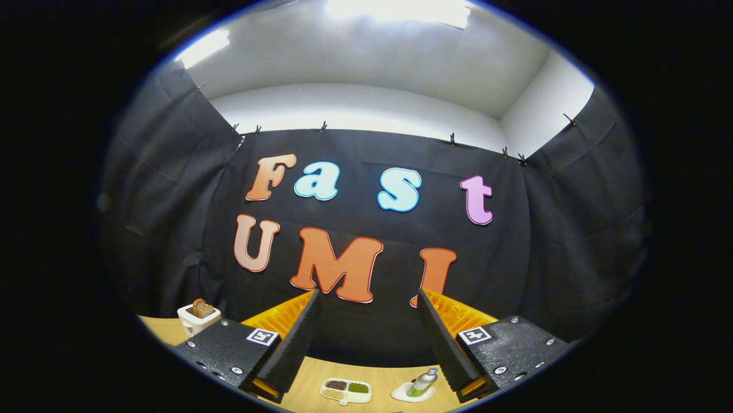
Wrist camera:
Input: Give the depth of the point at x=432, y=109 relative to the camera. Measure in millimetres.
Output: approximately 1290 mm
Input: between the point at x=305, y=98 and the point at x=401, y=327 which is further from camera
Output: the point at x=305, y=98
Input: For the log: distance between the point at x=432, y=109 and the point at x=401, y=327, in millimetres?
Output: approximately 1701 mm
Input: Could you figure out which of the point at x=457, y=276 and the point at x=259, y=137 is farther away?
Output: the point at x=259, y=137
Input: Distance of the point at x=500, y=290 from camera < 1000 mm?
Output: yes
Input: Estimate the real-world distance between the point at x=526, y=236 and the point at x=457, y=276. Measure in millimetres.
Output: approximately 407 mm
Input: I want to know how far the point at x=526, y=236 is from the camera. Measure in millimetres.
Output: approximately 633 mm
